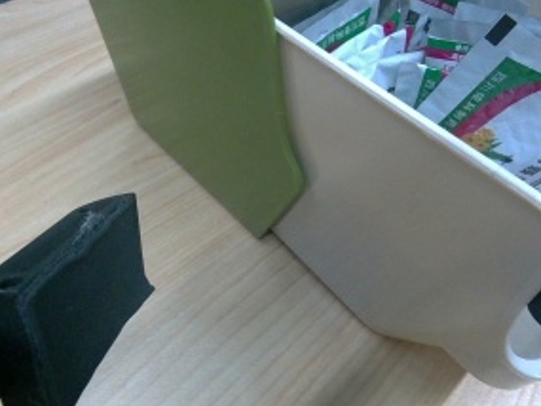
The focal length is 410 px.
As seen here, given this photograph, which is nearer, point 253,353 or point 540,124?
point 540,124

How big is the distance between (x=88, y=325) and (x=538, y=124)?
0.156 m

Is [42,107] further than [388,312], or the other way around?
[42,107]

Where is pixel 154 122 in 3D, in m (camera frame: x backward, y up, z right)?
(-0.224, 0.043, -0.062)

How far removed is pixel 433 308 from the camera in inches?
4.31

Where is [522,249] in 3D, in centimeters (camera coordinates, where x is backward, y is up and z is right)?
(-7.3, -0.9, 4.6)

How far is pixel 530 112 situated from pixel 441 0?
71mm

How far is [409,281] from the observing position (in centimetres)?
11.2

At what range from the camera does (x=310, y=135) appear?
0.373 ft

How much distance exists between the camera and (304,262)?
0.192 m

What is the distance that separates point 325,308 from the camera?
178mm

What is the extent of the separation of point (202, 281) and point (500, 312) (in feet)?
0.427

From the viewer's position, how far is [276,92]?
0.380 feet

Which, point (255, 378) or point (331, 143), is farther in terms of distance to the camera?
point (255, 378)

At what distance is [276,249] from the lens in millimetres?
197

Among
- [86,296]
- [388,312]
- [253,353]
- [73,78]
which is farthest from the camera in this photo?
[73,78]

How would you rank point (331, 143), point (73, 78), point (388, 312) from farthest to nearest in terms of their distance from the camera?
point (73, 78) → point (388, 312) → point (331, 143)

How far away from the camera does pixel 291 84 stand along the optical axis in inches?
4.40

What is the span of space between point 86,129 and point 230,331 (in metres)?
0.159

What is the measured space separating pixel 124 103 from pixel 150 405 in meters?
0.186

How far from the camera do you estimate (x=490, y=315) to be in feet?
0.301

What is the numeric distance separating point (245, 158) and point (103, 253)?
85 millimetres

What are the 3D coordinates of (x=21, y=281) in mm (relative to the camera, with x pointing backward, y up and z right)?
(-63, -12, -37)
